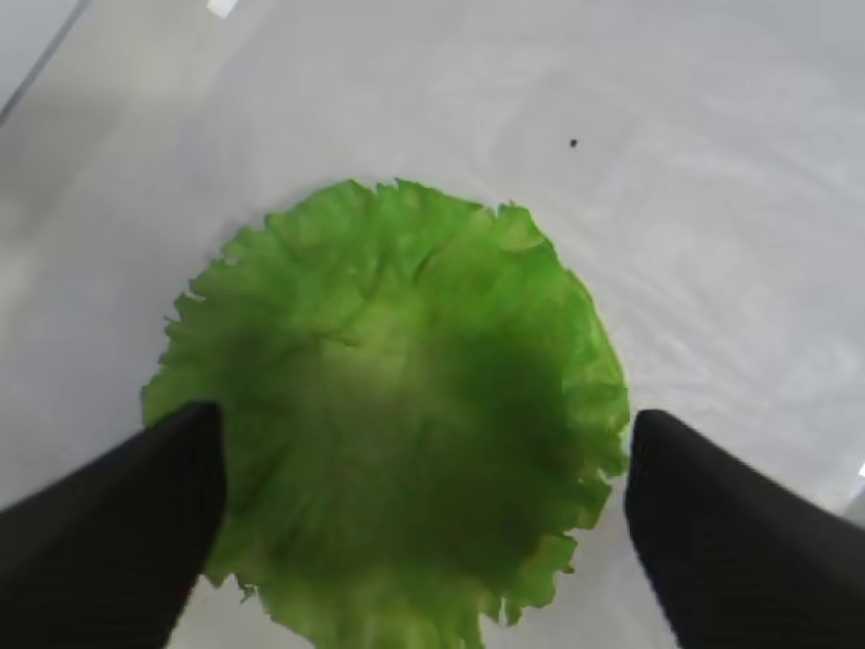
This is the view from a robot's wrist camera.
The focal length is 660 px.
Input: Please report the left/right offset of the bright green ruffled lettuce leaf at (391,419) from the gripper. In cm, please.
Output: Just about 1.1 cm left.
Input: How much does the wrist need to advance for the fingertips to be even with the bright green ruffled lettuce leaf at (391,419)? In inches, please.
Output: Something like 1.5 in.
